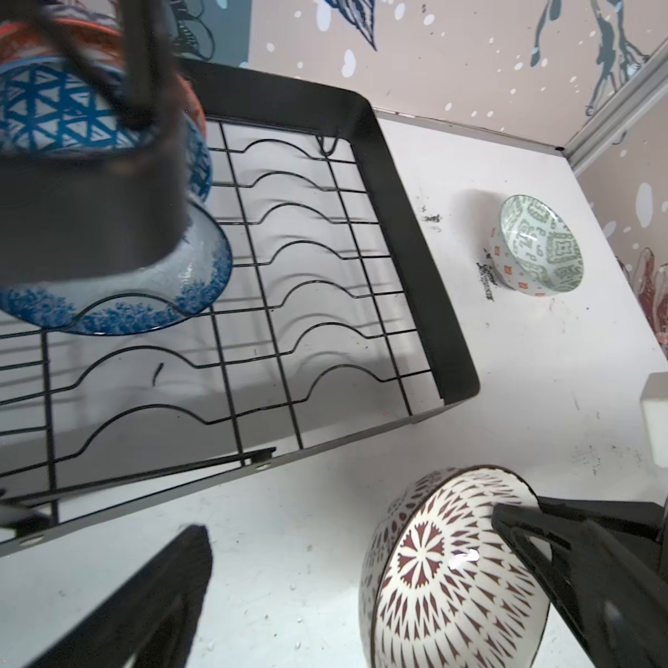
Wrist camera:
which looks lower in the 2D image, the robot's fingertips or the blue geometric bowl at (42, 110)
The robot's fingertips.
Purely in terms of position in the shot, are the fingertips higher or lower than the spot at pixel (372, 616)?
Higher.
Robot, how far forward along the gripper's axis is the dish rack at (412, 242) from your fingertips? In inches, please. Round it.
10 in.
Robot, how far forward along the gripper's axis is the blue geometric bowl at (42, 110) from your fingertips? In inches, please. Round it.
6 in.
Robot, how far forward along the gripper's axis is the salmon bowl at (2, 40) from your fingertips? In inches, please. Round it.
7 in.
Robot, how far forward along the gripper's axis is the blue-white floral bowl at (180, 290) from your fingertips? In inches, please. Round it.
7 in.
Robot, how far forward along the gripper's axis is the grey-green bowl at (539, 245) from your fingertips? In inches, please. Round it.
16 in.
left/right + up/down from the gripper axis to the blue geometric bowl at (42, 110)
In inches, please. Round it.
Left by 7 in, up by 4 in.
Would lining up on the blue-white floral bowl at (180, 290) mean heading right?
No.
